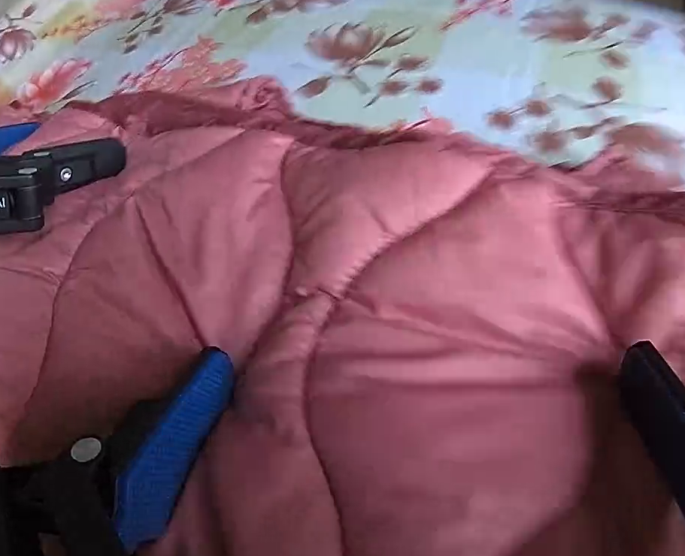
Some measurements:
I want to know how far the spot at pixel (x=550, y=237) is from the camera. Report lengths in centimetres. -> ~11.9 centimetres.
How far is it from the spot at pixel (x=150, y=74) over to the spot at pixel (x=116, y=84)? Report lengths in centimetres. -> ~3.0 centimetres.
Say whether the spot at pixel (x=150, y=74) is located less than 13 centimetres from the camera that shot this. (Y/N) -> N.
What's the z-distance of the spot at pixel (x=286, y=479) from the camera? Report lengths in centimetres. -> ~9.5 centimetres.
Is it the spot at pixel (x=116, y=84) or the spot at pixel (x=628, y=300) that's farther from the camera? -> The spot at pixel (x=116, y=84).
